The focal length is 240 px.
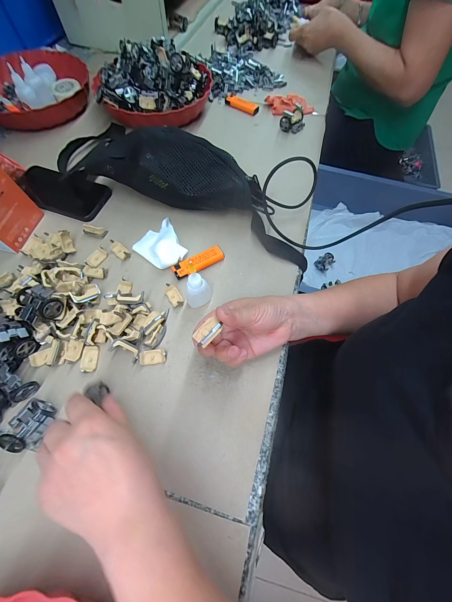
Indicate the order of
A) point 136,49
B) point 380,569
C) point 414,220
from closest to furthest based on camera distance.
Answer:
point 380,569, point 136,49, point 414,220

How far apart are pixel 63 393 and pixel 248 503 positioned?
9.82 inches

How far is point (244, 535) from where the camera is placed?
241 millimetres

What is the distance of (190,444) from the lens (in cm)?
27.4

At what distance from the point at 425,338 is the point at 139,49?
0.69 metres

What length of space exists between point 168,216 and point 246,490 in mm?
402

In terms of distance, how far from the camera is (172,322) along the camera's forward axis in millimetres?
336

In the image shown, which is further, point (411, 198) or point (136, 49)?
point (411, 198)

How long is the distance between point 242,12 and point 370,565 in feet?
4.00

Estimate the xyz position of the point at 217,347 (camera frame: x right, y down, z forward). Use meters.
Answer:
(-0.010, 0.054, 0.279)

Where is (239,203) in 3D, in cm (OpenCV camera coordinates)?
(2.2, -15.5, 38.4)

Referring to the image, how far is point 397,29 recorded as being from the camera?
0.55 metres

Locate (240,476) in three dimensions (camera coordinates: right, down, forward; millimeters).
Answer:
(16, 190, 262)

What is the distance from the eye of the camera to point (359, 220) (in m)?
0.74

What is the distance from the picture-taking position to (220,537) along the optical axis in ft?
0.79

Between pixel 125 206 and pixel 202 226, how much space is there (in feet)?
0.46

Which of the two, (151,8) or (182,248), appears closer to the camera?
(182,248)

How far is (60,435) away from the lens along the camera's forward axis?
7.65 inches

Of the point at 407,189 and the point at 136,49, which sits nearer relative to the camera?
the point at 136,49

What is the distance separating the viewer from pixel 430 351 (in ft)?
0.57

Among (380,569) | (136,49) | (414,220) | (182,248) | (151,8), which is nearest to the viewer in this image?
(380,569)

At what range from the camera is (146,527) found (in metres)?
0.17

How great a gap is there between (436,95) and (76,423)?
1.00m
